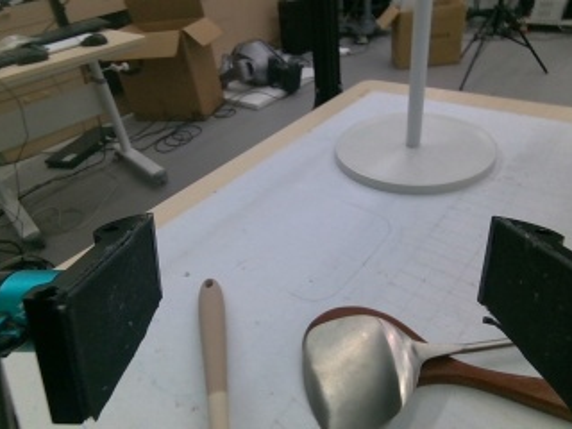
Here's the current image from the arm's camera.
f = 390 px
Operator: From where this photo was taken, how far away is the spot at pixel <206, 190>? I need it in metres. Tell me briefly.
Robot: Seen from the camera, the spot at pixel <206, 190> lies at a depth of 0.520 m.
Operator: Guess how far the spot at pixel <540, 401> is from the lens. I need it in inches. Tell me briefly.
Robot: The spot at pixel <540, 401> appears at a camera distance of 9.9 in.
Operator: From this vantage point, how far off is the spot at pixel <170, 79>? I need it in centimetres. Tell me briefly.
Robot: Relative to the camera, the spot at pixel <170, 79> sits at a depth of 221.3 cm.
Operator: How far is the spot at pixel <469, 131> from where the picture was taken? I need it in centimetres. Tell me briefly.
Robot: The distance from the camera to the spot at pixel <469, 131> is 54.1 cm.
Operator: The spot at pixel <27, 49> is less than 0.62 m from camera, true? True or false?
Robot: false
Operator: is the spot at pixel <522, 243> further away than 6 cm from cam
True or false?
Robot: true
